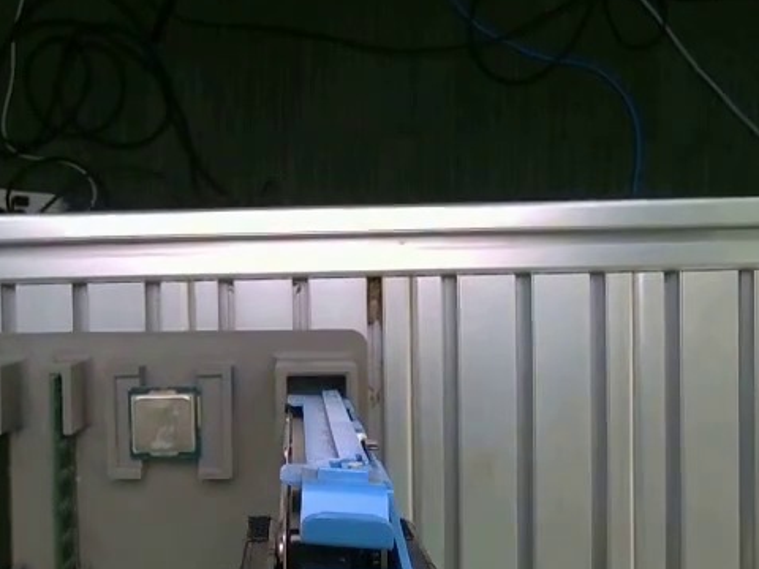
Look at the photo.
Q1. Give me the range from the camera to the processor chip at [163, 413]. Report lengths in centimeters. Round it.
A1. 32

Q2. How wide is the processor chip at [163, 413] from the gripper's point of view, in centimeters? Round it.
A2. 3

